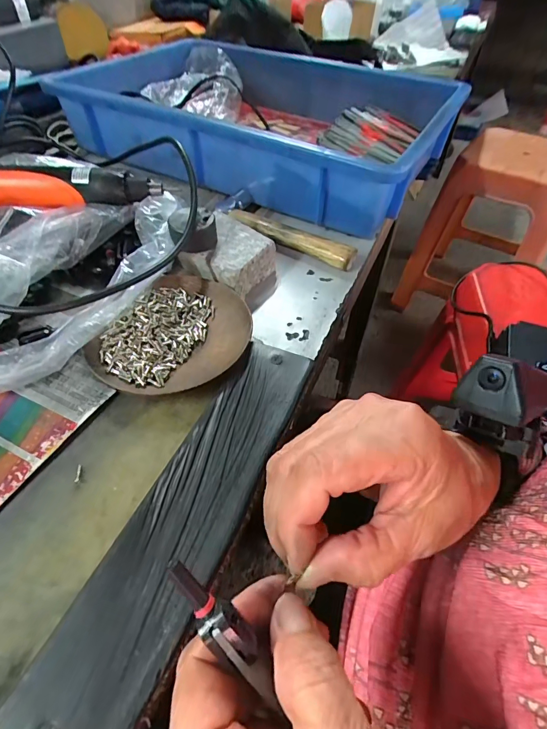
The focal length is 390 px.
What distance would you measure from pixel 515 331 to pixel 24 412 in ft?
1.55

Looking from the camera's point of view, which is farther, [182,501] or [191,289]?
[191,289]

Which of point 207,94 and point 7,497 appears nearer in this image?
point 7,497

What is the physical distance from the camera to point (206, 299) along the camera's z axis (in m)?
0.30

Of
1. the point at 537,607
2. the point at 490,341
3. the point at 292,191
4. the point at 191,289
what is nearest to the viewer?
the point at 537,607

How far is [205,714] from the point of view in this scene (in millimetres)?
116

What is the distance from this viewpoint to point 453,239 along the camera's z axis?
1.42 metres

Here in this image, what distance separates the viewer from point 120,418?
244 millimetres

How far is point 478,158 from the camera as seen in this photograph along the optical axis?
0.99m

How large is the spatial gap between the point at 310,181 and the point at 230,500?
0.30m

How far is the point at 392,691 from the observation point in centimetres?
21.2

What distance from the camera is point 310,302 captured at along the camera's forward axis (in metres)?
0.33

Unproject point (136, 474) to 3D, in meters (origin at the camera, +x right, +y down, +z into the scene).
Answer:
(-0.079, 0.063, 0.222)

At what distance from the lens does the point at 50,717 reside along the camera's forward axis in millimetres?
148

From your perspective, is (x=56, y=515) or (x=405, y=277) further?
(x=405, y=277)

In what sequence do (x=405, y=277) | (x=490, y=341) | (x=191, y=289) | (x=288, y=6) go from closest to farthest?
(x=191, y=289), (x=490, y=341), (x=288, y=6), (x=405, y=277)

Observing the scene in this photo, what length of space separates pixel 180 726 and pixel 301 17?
4.100 ft

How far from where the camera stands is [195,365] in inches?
10.34

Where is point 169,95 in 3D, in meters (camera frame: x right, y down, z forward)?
(-0.147, -0.380, 0.545)

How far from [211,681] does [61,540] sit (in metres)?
0.12

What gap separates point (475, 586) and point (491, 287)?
0.48 m

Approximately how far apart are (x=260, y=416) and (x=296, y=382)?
35mm

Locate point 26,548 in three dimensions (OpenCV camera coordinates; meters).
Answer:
(-0.124, 0.093, 0.194)
